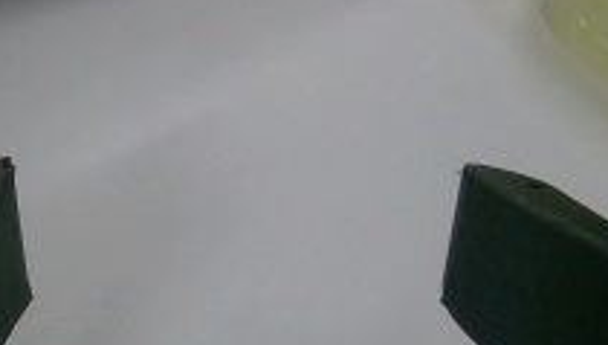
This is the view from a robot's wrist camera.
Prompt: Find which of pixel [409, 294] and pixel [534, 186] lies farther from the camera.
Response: Pixel [409, 294]

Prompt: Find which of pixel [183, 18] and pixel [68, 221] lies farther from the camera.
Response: Pixel [183, 18]

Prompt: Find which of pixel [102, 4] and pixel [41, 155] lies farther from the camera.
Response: Pixel [102, 4]

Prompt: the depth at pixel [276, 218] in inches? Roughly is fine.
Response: ~8 in

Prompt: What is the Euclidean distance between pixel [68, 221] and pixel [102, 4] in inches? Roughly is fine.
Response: ~3 in

